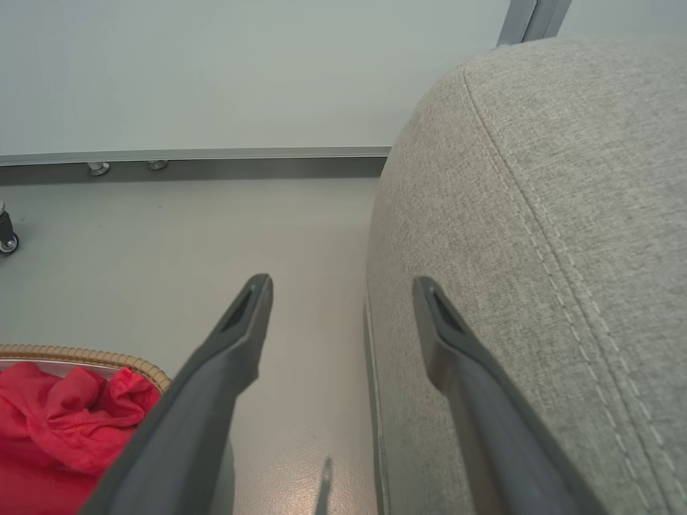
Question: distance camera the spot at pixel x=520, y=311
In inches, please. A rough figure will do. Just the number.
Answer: 5

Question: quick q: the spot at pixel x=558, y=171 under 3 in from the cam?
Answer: nope

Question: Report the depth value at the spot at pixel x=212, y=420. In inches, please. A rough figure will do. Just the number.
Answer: 3

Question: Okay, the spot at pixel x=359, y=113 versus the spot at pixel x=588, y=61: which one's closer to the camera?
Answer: spot at pixel x=588, y=61

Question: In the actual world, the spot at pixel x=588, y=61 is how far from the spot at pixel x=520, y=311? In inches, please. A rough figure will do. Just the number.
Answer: 6

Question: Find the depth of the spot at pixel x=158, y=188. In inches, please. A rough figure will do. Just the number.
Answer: 24

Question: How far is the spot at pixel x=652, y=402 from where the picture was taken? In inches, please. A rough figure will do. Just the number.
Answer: 4

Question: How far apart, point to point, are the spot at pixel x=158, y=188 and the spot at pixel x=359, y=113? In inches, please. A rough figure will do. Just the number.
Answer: 15

